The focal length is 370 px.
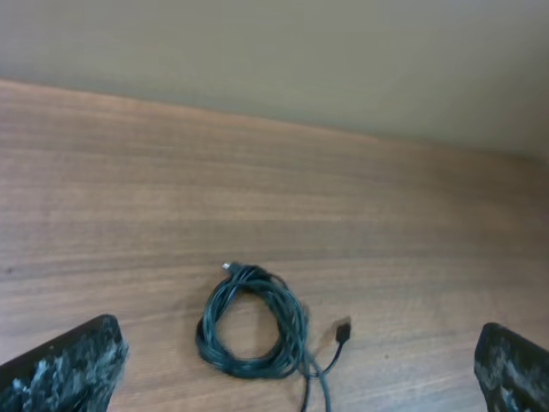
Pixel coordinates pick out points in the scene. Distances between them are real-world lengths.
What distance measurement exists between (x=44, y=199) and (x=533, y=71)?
2.331 ft

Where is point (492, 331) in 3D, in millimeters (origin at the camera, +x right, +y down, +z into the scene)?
(53, 30, 85)

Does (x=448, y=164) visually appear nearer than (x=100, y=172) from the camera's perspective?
No

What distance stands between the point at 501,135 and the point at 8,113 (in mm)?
784

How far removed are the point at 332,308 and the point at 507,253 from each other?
33.7cm

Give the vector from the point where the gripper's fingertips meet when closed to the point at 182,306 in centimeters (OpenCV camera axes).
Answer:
(-8.6, 5.2, 23.2)

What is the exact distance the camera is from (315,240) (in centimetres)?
42.3

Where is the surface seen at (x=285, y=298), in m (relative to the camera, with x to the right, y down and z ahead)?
(0.011, 0.085, 0.343)

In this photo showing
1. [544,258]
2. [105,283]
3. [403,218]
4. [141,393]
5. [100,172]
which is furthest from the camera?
[544,258]

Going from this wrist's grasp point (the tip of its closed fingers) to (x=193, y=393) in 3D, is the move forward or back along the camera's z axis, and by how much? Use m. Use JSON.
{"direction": "forward", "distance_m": 0.193}

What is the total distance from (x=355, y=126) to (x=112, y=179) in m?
0.38

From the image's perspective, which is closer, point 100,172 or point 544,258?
point 100,172

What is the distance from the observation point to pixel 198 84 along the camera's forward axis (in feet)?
1.57

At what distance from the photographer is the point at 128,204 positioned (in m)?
0.37

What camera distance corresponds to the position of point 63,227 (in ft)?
1.10

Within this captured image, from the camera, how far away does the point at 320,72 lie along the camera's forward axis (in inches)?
19.73

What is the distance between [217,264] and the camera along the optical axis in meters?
0.36

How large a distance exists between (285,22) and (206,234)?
0.26 metres

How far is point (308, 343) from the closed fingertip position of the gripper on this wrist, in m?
0.27

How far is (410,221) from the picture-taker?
50.2 cm

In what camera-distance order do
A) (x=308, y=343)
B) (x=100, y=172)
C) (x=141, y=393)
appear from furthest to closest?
(x=100, y=172), (x=308, y=343), (x=141, y=393)

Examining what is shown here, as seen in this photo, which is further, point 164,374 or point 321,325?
point 321,325

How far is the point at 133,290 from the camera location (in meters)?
0.32

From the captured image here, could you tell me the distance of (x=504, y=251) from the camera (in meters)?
0.54

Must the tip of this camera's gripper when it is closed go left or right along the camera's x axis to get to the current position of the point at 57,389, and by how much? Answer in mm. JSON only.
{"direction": "left", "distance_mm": 49}

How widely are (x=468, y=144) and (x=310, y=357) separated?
22.45 inches

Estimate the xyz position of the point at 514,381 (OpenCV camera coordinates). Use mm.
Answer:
(52, 38, 75)
